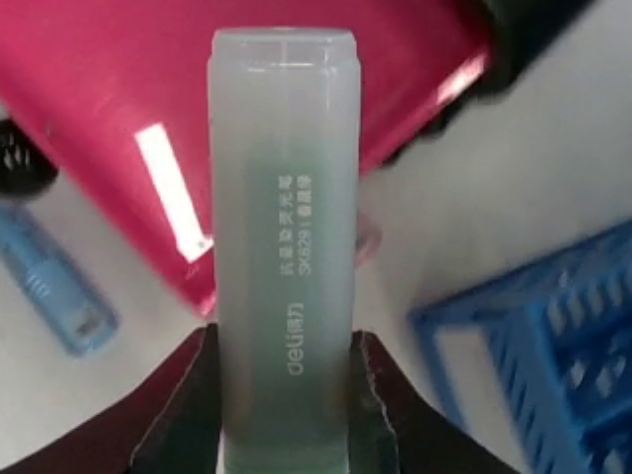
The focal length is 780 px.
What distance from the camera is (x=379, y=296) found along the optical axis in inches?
16.71

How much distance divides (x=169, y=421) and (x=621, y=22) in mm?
473

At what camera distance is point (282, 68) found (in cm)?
12.2

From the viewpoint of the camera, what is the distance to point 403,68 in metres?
0.295

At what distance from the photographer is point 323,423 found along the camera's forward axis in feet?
0.456

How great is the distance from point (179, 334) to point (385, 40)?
7.28 inches

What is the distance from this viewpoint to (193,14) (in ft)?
0.959

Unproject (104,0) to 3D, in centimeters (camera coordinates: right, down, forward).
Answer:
(-7.8, -8.7, 28.9)

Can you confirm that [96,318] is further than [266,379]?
Yes

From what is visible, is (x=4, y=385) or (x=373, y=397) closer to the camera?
(x=373, y=397)

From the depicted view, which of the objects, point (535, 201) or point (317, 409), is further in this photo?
point (535, 201)

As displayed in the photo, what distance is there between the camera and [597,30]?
0.483m

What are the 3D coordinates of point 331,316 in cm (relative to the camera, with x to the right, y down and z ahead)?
(0.3, 1.4, 13.5)

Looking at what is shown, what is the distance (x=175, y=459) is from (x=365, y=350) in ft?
0.150

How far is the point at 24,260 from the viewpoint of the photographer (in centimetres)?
36.9

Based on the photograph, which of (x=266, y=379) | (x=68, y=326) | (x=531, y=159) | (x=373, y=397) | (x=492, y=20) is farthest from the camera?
(x=531, y=159)

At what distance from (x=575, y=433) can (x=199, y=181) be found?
0.176m

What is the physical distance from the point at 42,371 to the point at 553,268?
0.258 metres

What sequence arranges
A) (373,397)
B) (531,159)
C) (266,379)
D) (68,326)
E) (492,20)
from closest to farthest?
(373,397), (266,379), (492,20), (68,326), (531,159)

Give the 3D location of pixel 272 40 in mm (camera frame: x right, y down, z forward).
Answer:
(-7, -31, 123)

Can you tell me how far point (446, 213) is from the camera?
1.448ft

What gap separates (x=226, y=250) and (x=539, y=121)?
0.371 m

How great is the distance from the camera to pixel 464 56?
282 millimetres
